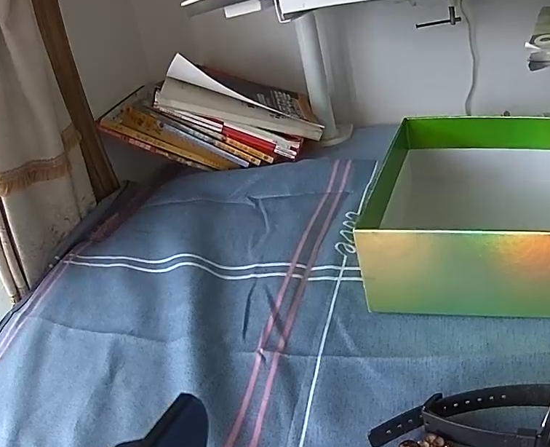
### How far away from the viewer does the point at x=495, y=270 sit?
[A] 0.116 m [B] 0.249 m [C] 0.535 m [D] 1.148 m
[B] 0.249 m

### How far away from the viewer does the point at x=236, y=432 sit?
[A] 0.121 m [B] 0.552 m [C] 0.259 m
[C] 0.259 m

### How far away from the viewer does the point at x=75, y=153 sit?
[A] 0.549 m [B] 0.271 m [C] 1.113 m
[A] 0.549 m

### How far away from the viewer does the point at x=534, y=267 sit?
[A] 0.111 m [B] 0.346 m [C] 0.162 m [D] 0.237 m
[D] 0.237 m

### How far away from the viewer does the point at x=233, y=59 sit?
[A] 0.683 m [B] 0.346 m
[A] 0.683 m

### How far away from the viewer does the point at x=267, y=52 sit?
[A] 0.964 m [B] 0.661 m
[B] 0.661 m

